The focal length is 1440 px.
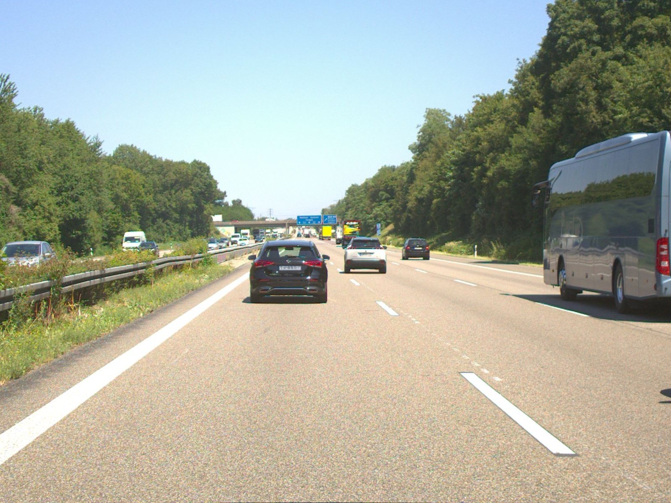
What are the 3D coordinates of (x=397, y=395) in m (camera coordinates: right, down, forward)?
(0.60, 1.38, 13.91)

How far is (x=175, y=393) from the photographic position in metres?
14.0

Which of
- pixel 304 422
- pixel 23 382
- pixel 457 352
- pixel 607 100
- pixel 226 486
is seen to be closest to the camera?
pixel 226 486

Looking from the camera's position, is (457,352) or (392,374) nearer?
(392,374)

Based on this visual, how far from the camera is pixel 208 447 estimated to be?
10.4 m

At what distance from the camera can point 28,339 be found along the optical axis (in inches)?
748

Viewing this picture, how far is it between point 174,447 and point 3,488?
6.08ft

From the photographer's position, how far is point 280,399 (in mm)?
13492

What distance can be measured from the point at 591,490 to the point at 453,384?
617cm

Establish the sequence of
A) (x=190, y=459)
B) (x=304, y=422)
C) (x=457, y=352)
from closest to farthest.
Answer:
(x=190, y=459), (x=304, y=422), (x=457, y=352)

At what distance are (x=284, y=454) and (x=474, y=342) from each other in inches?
429

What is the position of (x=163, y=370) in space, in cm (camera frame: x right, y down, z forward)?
(-193, 133, 1617)

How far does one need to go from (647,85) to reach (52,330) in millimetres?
53632

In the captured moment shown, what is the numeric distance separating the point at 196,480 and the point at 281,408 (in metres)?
3.79

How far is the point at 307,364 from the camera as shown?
17.1 meters

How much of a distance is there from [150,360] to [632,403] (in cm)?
655

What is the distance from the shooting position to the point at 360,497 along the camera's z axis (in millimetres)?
8439

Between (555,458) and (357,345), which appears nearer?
(555,458)

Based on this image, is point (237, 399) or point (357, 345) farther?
point (357, 345)

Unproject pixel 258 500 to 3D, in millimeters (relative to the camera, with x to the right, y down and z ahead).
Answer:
(-448, 1434, 8335)

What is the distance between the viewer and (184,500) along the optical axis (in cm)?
834

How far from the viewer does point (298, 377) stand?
15.5 meters

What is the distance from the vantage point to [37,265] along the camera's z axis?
25.0 meters
